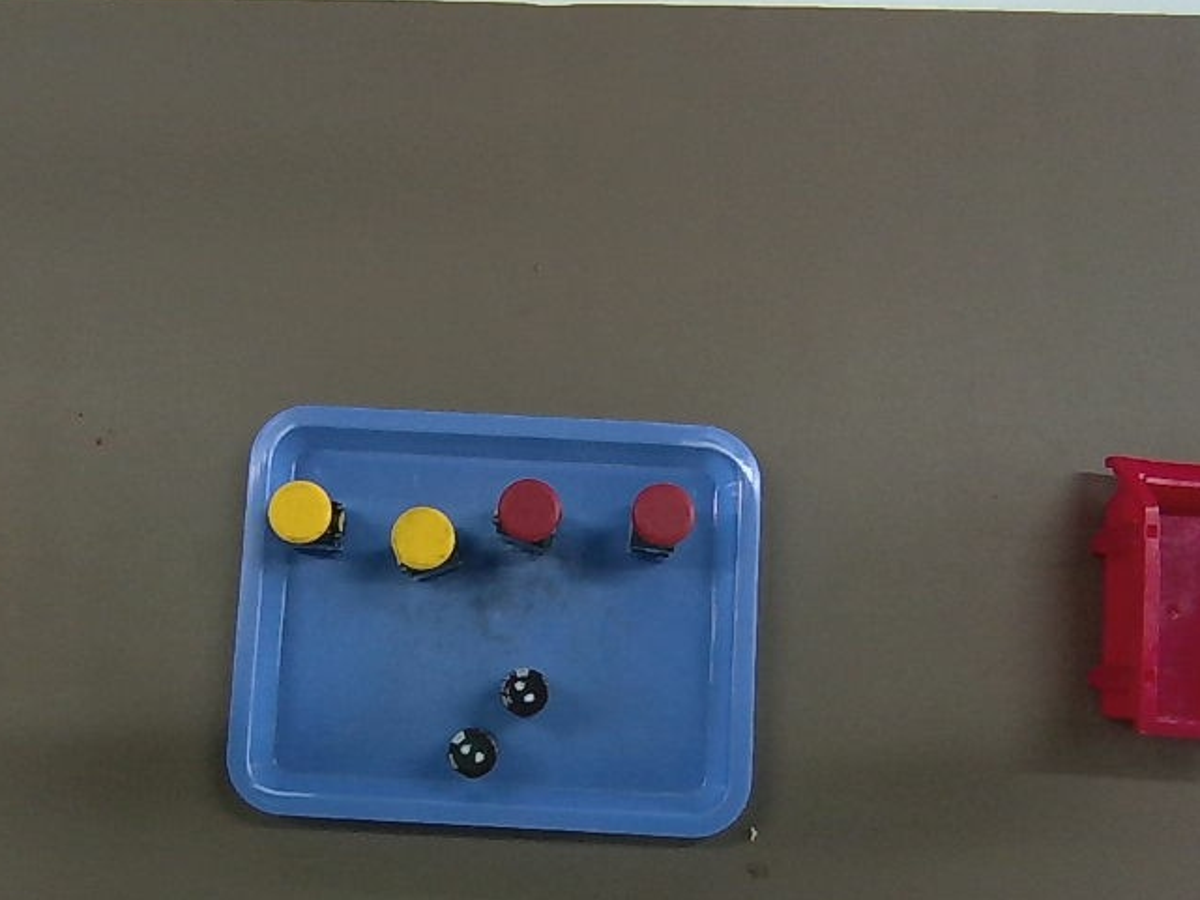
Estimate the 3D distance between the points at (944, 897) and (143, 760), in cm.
53.2
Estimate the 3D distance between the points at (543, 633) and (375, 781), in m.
0.146
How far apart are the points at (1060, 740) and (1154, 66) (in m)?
0.470
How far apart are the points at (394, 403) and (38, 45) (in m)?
0.354
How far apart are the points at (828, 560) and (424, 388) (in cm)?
29.6
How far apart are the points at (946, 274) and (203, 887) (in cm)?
64.6
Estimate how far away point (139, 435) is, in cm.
86.9
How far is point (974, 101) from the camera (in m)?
0.888
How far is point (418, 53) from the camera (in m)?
0.891
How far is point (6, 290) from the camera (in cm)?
87.7
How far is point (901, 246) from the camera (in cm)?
88.1
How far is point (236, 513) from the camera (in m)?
0.848
